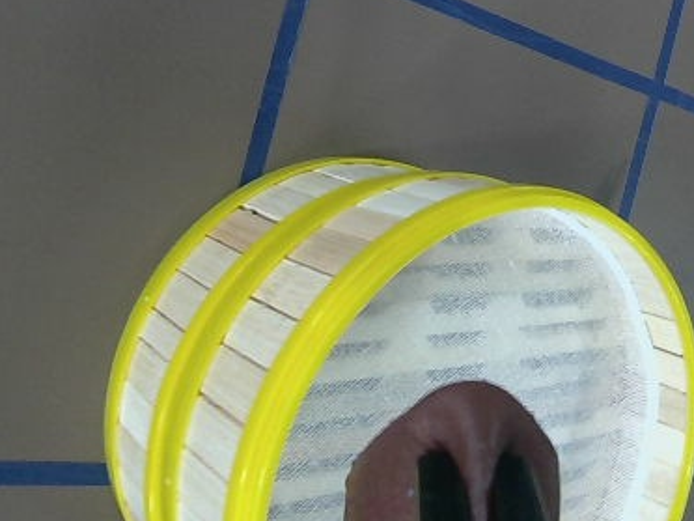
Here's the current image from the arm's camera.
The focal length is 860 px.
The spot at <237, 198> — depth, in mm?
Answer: Its depth is about 372mm.
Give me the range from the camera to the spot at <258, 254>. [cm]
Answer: Around 32.3cm.
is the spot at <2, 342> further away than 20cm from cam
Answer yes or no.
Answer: yes
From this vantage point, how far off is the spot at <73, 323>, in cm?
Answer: About 35.9cm.
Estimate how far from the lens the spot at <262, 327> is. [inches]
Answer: It's roughly 11.5in from the lens.
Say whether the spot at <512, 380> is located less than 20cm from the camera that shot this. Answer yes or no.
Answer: no
